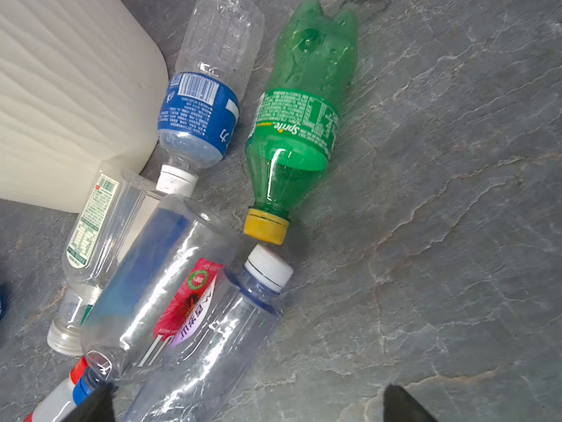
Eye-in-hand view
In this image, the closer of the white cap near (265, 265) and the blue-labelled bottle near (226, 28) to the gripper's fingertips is the white cap.
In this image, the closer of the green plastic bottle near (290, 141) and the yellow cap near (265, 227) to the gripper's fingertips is the yellow cap.
